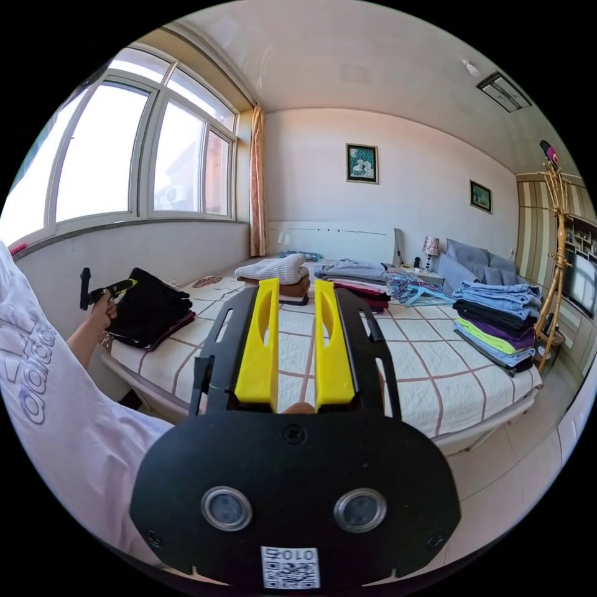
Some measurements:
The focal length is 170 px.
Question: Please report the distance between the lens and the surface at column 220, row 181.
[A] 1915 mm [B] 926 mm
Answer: A

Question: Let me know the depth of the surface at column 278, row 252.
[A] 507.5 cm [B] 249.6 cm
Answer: B

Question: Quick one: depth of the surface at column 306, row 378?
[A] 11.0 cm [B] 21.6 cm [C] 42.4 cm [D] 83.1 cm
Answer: C

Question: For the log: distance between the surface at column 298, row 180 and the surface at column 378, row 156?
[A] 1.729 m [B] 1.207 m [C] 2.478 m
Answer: B

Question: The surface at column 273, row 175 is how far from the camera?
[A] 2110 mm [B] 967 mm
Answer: A

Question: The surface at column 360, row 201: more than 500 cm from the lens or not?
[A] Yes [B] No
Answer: B

